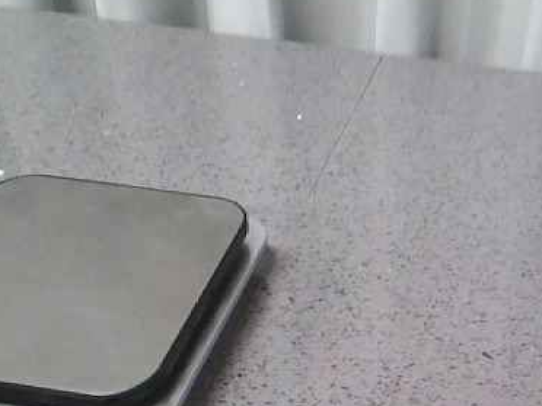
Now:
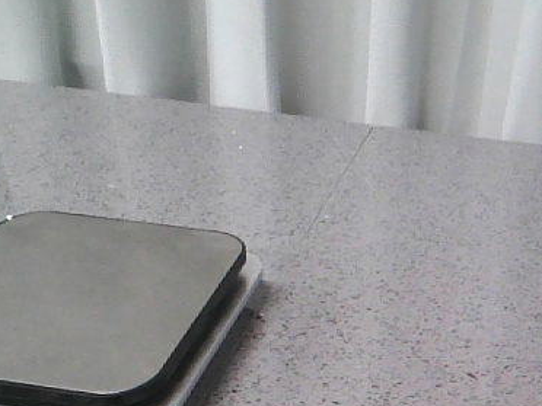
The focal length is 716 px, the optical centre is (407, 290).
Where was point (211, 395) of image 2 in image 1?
[216, 380]
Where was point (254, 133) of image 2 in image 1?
[256, 65]
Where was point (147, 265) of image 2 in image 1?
[144, 239]
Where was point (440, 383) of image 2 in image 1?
[454, 364]
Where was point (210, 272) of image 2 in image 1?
[210, 247]
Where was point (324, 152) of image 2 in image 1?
[331, 88]
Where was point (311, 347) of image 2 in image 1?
[318, 323]
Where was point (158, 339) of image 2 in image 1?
[156, 329]
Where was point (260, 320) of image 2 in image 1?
[265, 293]
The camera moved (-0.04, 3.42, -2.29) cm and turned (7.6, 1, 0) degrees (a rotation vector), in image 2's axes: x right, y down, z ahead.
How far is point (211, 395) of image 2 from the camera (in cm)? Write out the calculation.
Same point in image 1: (216, 380)
Lens distortion: small
Without the rotation = (216, 380) rotated by (-7.6, -1, 0) degrees = (197, 479)
Parallax in y = 479 - 395 = 84 px
Pixels from centre = 479 - 290 = 189 px
Depth = (focal length * move down - pixels from centre * move ahead) / parallax = (716 * 3.42 - 189 * (-2.29)) / 84 = (2448.72 - (-432.81)) / 84 = 2881.53 / 84 = 34.3 cm
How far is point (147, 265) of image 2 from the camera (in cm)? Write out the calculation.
Same point in image 1: (144, 239)
Lens distortion: small
Without the rotation = (144, 239) rotated by (-7.6, -1, 0) degrees = (130, 334)
Parallax in y = 334 - 265 = 69 px
Pixels from centre = 334 - 290 = 44 px
Depth = (focal length * move down - pixels from centre * move ahead) / parallax = (716 * 3.42 - 44 * (-2.29)) / 69 = (2448.72 - (-100.76)) / 69 = 2549.48 / 69 = 36.9 cm
